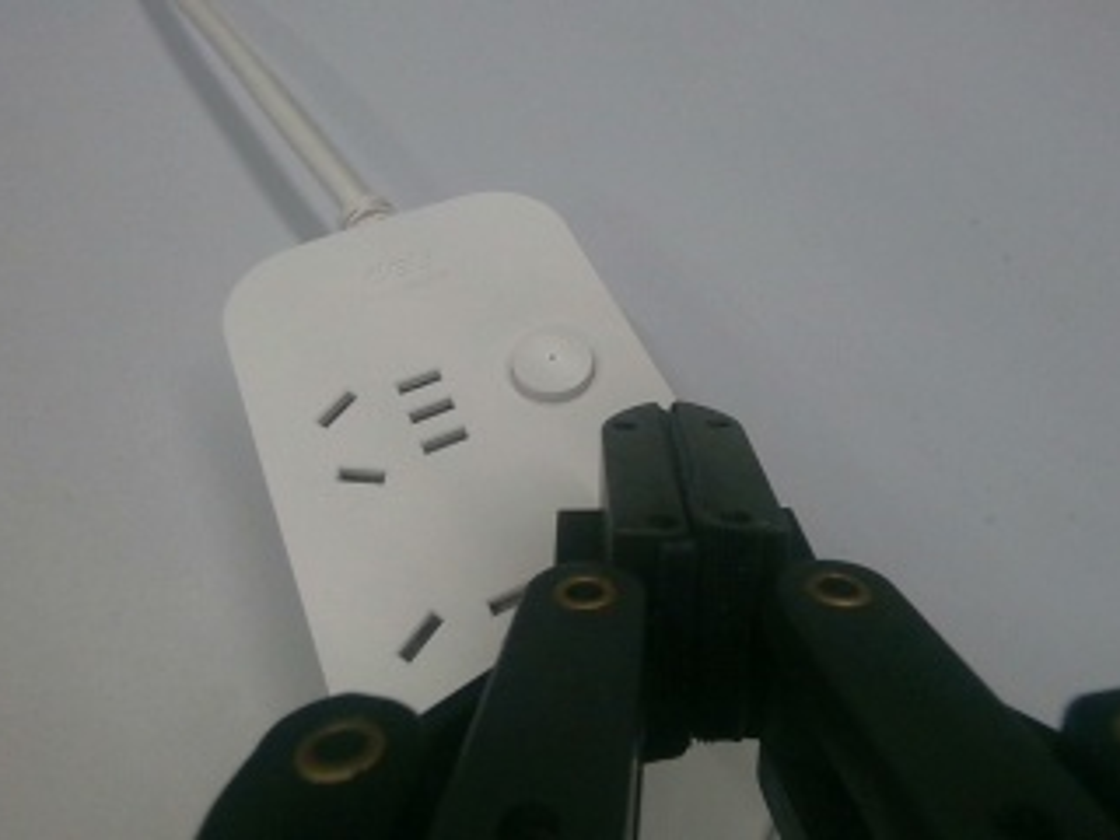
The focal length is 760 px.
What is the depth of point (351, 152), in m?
0.20
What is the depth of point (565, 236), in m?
0.15
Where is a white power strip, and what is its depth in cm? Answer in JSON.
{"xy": [439, 351], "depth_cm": 13.4}
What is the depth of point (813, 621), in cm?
6.7
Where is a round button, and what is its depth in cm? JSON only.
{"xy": [551, 355], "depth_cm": 13.2}
